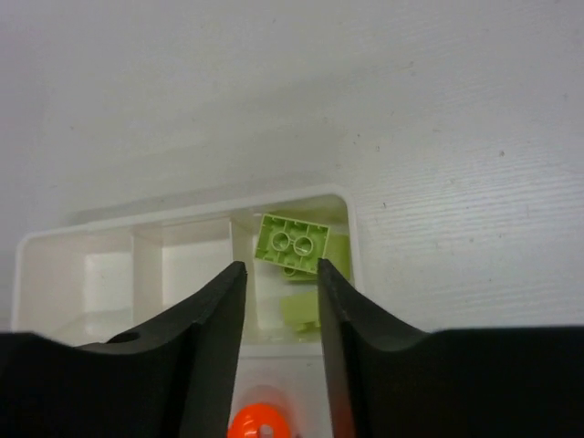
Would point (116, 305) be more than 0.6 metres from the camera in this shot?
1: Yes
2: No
2
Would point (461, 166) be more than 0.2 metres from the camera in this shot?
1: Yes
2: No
1
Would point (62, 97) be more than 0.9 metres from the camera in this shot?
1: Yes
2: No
2
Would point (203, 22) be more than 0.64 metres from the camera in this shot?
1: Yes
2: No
2
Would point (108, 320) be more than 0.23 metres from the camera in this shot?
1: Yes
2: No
1
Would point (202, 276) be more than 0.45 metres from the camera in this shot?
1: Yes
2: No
2
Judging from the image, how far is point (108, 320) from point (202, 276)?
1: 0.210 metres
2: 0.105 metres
2
